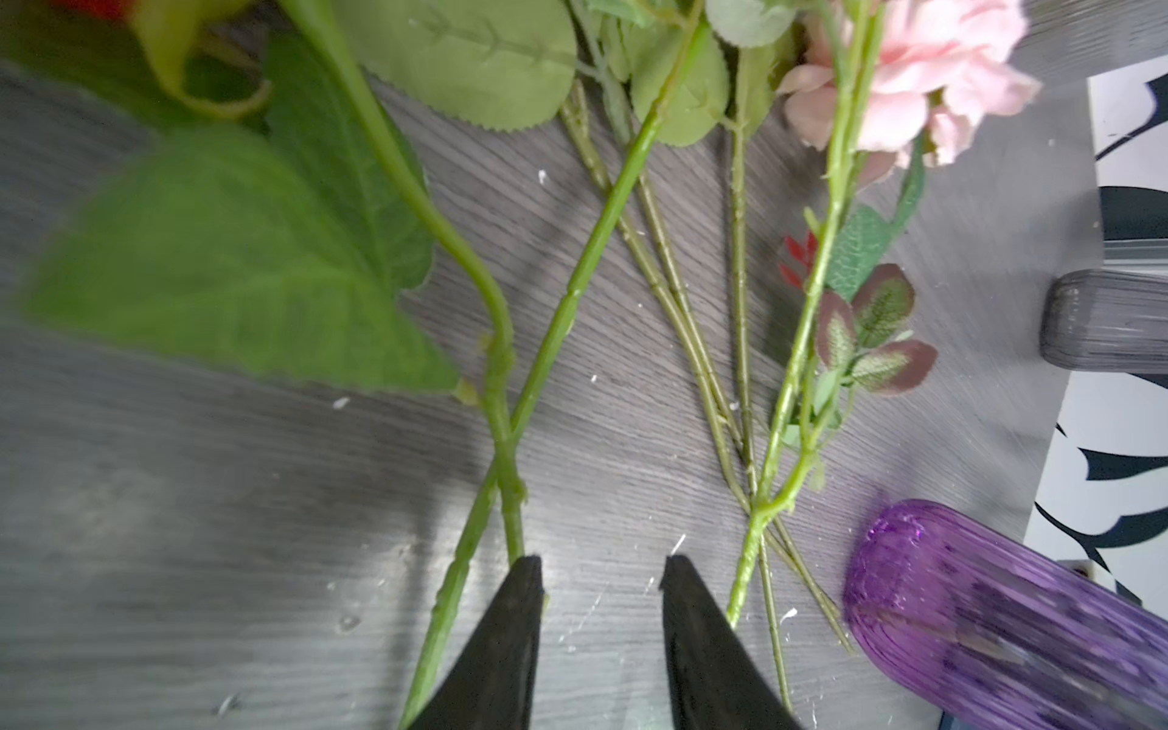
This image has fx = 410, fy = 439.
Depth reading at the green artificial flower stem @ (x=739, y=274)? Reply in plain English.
I'd say 154 millimetres.
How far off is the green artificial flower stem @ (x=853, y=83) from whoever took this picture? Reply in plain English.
I'd estimate 108 millimetres.
